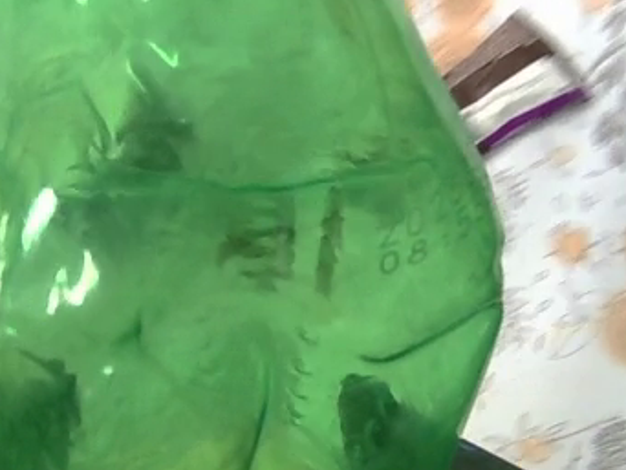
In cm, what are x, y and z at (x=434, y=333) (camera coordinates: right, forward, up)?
(1.2, 7.4, -1.0)

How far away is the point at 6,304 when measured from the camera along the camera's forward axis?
0.06 meters

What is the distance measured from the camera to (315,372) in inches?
2.61

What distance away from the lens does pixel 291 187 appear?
0.06 m

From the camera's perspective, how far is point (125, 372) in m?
0.06

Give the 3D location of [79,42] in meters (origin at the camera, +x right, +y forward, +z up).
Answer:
(-0.020, 0.061, 0.017)

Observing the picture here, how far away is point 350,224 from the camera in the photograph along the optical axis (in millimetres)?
66

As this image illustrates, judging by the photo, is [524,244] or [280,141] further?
[524,244]

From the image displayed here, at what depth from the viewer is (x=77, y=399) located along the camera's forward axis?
0.06m

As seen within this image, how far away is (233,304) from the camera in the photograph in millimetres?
62

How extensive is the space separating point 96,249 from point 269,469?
2.6cm

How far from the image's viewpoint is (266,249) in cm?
6.3

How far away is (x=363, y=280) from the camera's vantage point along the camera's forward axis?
0.07m

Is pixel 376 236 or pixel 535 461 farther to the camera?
pixel 535 461

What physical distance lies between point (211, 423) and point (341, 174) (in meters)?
0.03

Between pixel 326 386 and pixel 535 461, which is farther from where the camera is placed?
pixel 535 461

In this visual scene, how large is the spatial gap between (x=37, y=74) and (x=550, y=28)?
40.0cm

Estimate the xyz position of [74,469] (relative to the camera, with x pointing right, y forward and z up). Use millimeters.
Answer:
(-22, 62, -21)

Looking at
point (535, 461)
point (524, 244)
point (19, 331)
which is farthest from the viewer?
point (524, 244)

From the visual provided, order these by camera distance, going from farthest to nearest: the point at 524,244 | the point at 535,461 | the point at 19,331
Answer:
the point at 524,244 → the point at 535,461 → the point at 19,331

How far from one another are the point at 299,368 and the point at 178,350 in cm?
1.1

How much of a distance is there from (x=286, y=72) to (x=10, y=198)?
2.7 cm
